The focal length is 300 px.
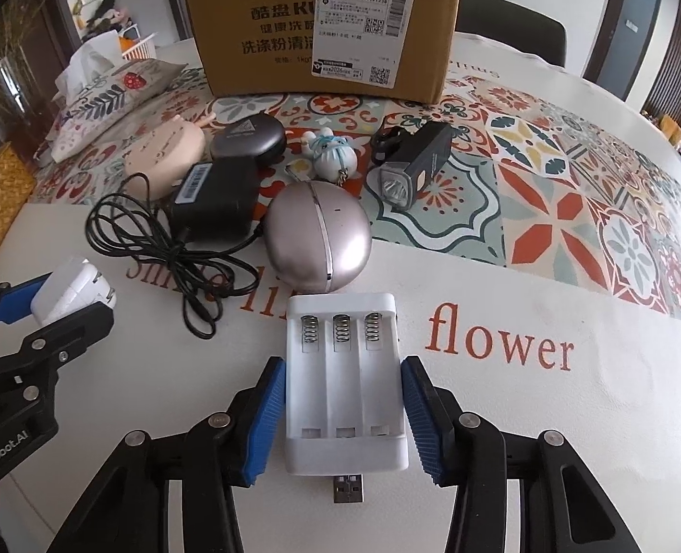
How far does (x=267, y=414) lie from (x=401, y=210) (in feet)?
0.44

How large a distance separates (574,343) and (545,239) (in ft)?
0.23

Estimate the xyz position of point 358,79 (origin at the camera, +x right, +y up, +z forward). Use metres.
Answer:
(0.015, 0.180, 0.226)

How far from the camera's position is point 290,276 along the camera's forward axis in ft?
0.44

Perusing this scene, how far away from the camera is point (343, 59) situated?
0.691ft

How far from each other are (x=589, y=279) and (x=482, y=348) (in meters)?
0.10

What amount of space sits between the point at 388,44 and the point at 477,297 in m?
0.21

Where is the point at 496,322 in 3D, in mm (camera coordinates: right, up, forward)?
(81, -23, 137)

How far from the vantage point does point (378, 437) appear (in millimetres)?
96

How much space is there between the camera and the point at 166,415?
0.389 feet

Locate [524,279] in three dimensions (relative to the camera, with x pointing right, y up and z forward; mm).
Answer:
(106, -1, 148)

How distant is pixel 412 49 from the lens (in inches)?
7.34

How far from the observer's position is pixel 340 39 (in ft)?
0.63

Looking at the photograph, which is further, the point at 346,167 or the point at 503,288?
the point at 346,167

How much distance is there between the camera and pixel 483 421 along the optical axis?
0.07 metres

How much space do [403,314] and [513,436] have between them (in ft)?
0.27

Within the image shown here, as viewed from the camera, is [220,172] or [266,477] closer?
[266,477]

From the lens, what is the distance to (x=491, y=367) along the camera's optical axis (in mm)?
126

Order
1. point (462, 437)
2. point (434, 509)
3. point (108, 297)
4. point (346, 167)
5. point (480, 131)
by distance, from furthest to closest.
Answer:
point (480, 131), point (346, 167), point (108, 297), point (434, 509), point (462, 437)

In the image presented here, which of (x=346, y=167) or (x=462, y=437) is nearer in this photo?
(x=462, y=437)

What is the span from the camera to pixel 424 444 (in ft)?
0.25

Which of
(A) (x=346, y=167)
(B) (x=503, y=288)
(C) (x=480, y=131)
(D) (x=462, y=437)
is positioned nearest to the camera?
(D) (x=462, y=437)

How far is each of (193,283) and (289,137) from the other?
0.469 ft
